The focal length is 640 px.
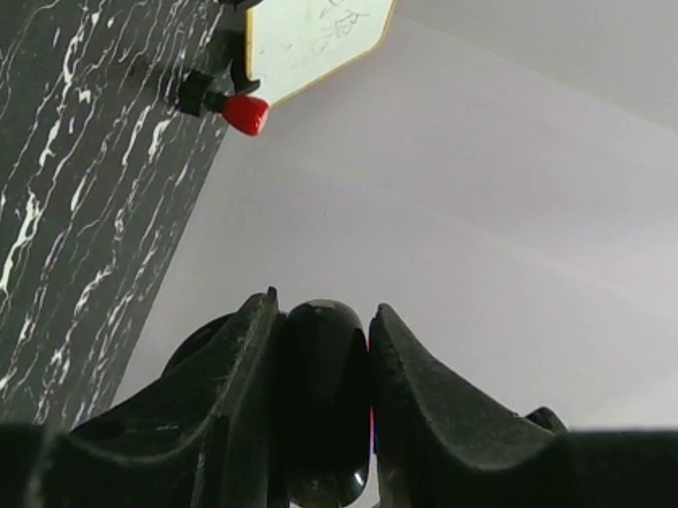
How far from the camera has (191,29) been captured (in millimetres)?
522

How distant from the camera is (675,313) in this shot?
2.765 feet

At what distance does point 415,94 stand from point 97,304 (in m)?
0.502

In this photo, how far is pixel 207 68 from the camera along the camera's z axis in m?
0.611

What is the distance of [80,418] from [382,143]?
0.493 metres

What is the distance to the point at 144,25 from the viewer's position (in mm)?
432

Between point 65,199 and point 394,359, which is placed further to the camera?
point 65,199

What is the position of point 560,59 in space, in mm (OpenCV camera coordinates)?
(290, -256, 819)

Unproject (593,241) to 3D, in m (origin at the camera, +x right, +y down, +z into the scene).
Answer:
(0.338, -0.017, 0.848)

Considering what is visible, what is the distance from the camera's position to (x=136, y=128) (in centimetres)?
49.5

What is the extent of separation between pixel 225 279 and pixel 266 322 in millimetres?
710

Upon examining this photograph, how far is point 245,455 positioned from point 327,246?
0.738 metres

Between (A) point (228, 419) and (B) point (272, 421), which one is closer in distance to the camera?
(A) point (228, 419)

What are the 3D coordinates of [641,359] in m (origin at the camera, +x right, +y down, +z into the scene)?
(0.393, 0.137, 0.834)

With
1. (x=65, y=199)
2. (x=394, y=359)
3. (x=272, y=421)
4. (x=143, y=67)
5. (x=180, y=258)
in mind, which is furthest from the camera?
(x=180, y=258)

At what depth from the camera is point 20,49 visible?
30.2 cm

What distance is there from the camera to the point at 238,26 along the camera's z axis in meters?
0.654

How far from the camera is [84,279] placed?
513mm

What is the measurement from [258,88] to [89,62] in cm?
32.1

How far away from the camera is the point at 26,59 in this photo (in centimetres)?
31.0

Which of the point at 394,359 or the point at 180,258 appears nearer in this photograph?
the point at 394,359

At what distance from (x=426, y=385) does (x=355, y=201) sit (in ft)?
2.467

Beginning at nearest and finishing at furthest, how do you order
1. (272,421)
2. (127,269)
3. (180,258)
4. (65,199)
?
(272,421) → (65,199) → (127,269) → (180,258)
